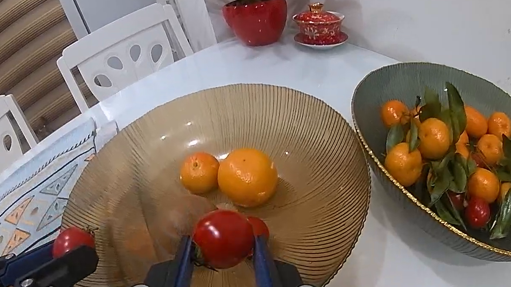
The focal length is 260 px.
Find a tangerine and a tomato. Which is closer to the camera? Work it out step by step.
Tangerine: pixel (248, 175), depth ≈ 22.7 cm
Tomato: pixel (72, 238), depth ≈ 13.4 cm
Depths: 13.4 < 22.7
Answer: tomato
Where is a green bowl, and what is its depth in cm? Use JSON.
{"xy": [401, 81], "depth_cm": 24.2}
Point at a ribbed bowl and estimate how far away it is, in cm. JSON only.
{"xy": [314, 217], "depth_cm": 21.0}
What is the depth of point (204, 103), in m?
0.30
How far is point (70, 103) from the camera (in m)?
1.59
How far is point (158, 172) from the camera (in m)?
0.31
